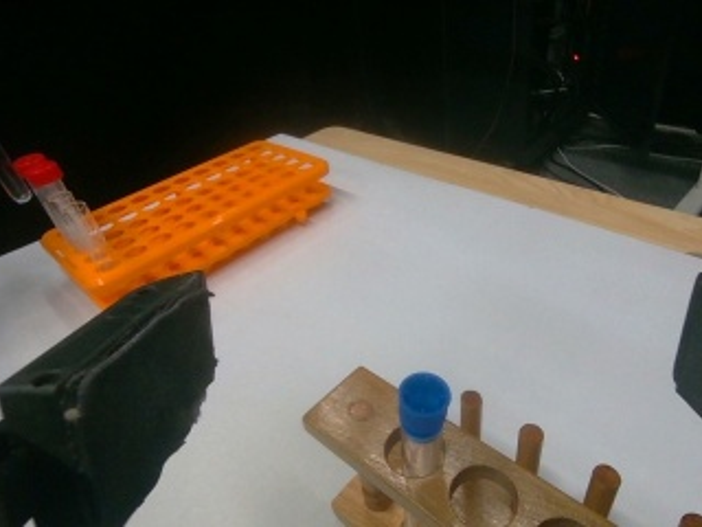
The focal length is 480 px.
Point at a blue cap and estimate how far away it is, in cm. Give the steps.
Pixel: (422, 389)
Opposite edges: (425, 374), (425, 440)
Apparent size = 440 − 374 = 66 px
Actual size ≈ 2.0 cm
Depth = focal length × actual size / apparent size = 480 × 2.0 / 66 = 14.5 cm
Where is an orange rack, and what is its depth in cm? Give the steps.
Pixel: (180, 225)
Opposite edges: (71, 276), (326, 163)
Apparent size = √((326 − 71)² + (276 − 163)²) = 279 px
Actual size ≈ 23.9 cm
Depth = focal length × actual size / apparent size = 480 × 23.9 / 279 = 41.1 cm
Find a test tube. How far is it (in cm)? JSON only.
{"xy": [18, 189], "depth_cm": 36.0}
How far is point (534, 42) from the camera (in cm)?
151.6
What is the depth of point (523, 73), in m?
1.530
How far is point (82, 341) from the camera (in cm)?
6.5
